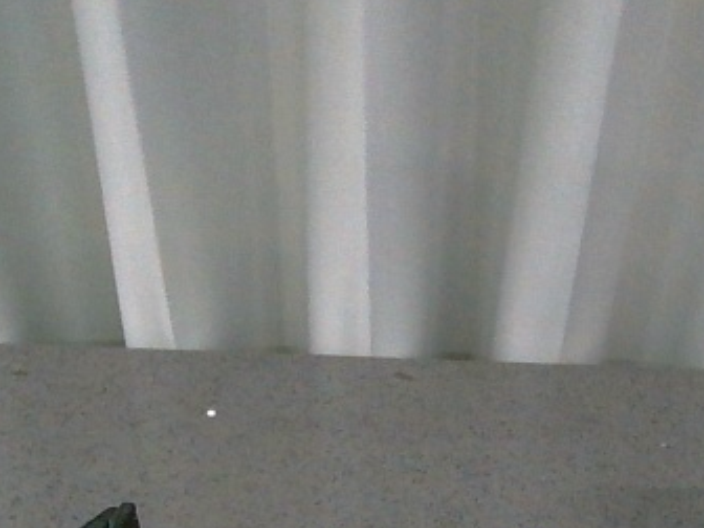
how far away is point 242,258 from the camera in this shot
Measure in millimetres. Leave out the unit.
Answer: 659
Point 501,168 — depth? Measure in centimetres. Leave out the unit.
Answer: 61.0
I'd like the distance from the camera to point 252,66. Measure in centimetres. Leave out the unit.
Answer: 60.1
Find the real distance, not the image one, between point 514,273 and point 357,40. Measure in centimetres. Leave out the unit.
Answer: 20.6
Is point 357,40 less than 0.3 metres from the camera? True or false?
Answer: false
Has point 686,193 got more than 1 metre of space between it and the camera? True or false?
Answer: false
